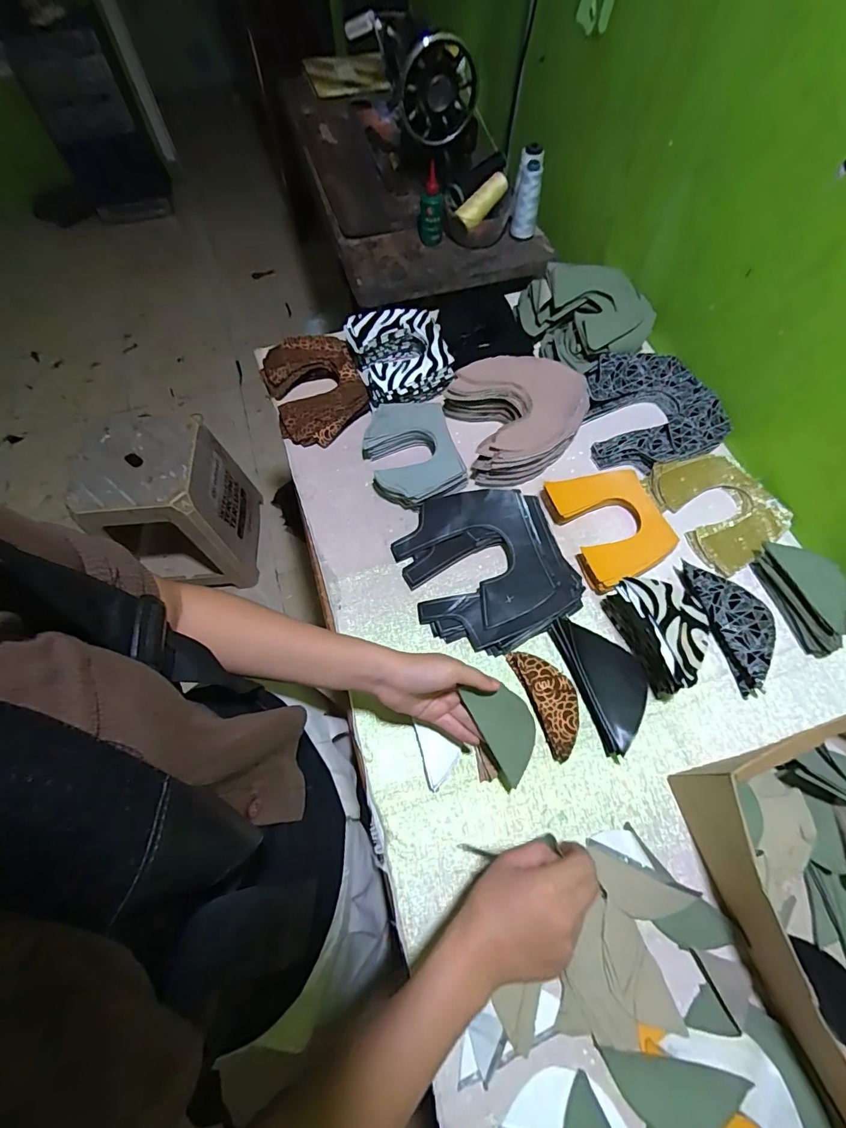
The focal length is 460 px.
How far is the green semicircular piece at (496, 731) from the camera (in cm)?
45.4
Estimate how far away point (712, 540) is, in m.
0.60
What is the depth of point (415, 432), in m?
0.62
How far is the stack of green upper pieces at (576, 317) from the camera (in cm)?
71.1
